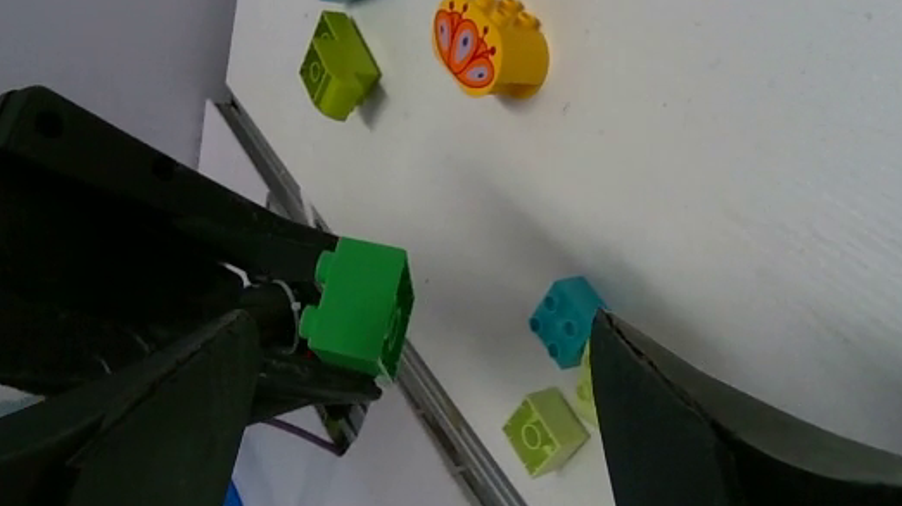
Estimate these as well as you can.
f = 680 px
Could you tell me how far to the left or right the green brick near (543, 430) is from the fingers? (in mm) 51 millimeters to the right
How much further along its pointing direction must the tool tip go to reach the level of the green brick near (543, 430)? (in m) 0.064 meters
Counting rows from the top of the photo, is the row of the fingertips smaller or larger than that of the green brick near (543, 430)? smaller
